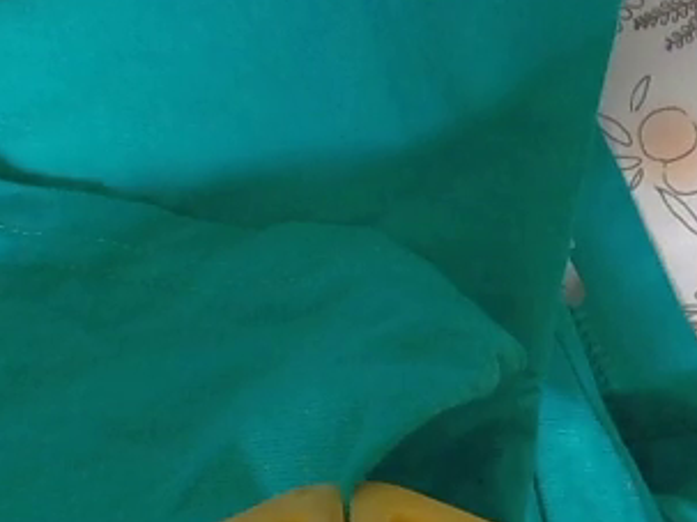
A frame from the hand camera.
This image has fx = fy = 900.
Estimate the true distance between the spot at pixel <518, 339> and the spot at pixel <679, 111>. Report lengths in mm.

57 mm.

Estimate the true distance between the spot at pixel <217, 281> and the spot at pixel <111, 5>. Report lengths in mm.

58 mm.

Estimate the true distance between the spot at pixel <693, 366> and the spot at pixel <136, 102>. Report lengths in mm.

119 mm.

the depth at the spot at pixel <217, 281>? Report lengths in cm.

17.2 cm.

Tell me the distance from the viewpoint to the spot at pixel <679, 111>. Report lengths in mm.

166 mm.

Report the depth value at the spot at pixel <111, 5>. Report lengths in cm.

17.2 cm.

